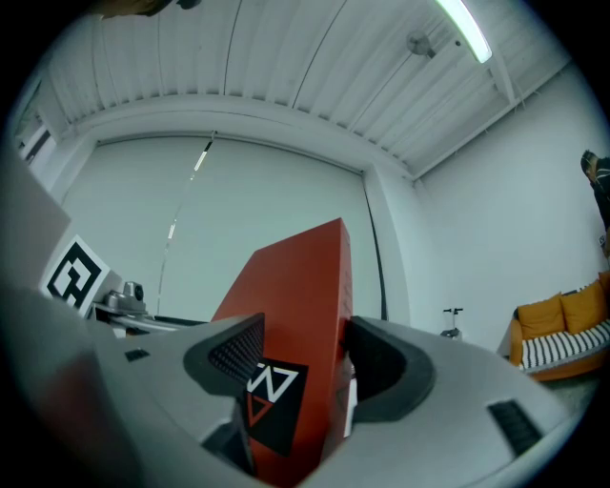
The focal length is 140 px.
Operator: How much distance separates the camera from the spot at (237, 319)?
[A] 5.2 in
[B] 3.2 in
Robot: B
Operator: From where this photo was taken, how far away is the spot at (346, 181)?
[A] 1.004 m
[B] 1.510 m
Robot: B
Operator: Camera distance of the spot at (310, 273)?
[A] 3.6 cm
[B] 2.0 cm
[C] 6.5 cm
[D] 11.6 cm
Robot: D
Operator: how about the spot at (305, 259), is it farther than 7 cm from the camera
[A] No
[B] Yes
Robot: B
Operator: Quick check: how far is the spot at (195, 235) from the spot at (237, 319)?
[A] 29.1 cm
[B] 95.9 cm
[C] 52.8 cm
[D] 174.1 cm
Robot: B
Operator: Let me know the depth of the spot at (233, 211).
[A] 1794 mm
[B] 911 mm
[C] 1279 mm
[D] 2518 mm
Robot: B
